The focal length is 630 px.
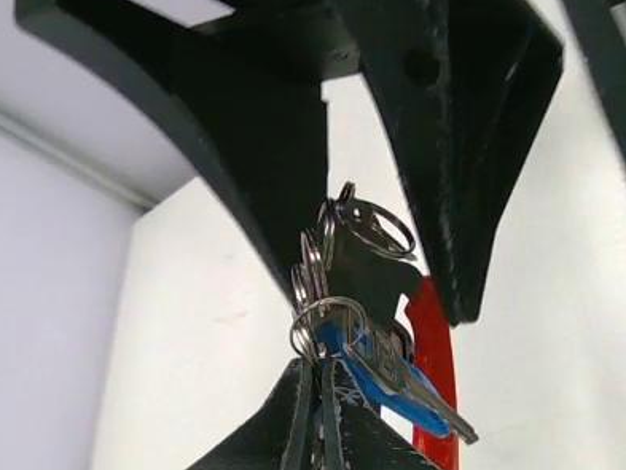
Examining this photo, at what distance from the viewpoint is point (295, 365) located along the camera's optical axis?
0.449ft

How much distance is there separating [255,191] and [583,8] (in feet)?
1.625

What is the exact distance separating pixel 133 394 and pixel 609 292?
583 mm

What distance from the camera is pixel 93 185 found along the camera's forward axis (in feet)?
3.214

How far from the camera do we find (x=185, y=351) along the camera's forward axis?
2.437ft

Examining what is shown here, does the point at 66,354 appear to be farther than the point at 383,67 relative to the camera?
Yes

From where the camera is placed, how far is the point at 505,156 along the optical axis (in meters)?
0.177

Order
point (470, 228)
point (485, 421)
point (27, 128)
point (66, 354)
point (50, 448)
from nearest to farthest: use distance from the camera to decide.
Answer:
point (470, 228) → point (485, 421) → point (50, 448) → point (66, 354) → point (27, 128)

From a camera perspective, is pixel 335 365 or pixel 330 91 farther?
pixel 330 91

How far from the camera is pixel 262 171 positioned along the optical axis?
188 millimetres

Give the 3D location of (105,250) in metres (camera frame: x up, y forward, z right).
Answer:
(-0.025, 0.948, -0.311)

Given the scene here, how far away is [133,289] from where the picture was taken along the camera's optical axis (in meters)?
0.907

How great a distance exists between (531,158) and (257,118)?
1.282 ft

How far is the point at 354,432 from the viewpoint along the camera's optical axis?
0.095 metres

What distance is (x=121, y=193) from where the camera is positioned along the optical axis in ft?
3.294

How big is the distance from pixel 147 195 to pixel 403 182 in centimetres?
92.1

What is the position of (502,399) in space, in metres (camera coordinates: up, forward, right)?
(-0.118, 0.436, 0.136)

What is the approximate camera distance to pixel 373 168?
0.662 metres

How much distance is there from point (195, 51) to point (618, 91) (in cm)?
42.8

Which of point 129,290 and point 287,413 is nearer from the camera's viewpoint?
point 287,413

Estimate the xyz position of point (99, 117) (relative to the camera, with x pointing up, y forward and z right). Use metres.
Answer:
(0.164, 0.906, -0.301)

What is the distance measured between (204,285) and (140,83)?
63.3 cm

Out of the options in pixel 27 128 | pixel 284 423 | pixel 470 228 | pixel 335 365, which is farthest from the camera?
pixel 27 128
